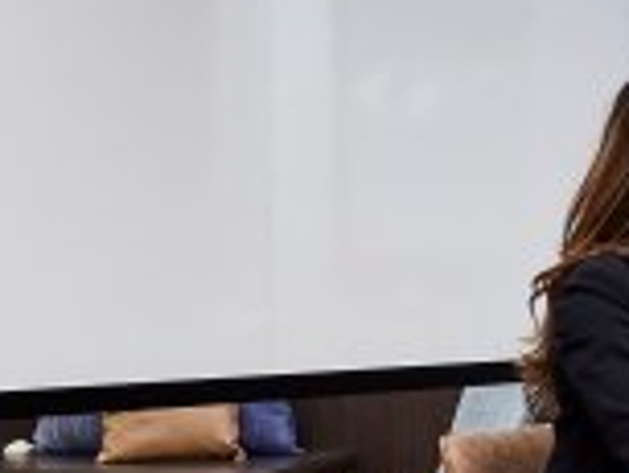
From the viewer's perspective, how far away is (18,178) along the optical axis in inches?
178

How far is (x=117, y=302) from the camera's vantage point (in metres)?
4.66

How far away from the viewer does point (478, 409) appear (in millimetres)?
7469

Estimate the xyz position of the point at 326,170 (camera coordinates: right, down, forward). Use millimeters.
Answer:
(23, -104, 4969)

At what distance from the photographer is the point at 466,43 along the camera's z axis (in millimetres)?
5206

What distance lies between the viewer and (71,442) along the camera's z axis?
9358mm

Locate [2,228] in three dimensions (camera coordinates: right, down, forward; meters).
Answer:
(-0.43, -0.01, 4.50)

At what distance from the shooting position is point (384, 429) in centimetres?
941

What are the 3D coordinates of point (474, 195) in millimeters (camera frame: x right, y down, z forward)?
(272, -70, 5278)

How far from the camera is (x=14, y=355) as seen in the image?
179 inches

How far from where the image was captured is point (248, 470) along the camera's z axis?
29.6 ft

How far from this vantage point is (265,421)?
30.4 ft
